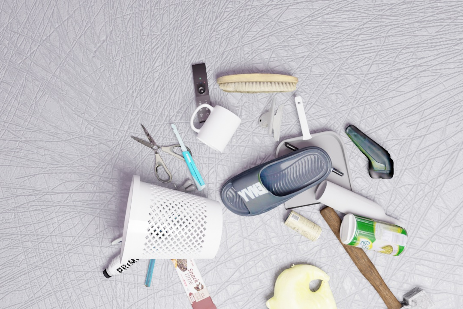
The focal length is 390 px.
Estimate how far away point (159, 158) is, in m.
0.99
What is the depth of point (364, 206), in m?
0.86
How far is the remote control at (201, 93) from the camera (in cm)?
99.6
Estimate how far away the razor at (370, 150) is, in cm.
91.0
